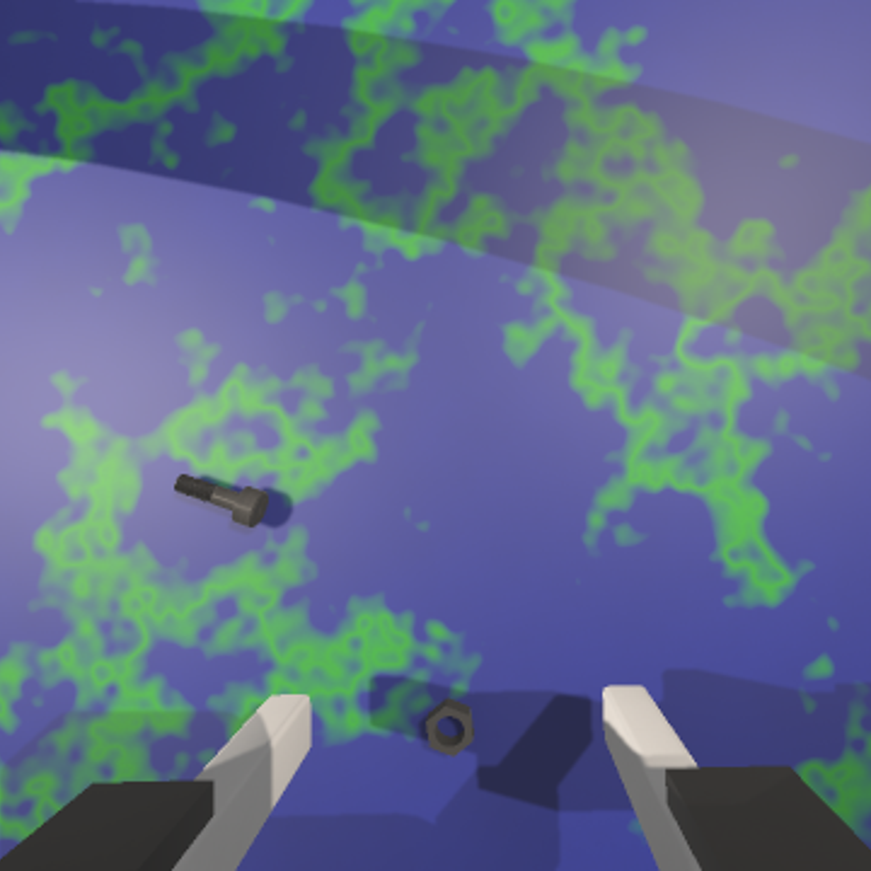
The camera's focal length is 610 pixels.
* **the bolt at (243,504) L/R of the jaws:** left
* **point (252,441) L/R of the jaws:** left
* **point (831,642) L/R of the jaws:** right
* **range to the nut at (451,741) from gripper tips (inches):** 1
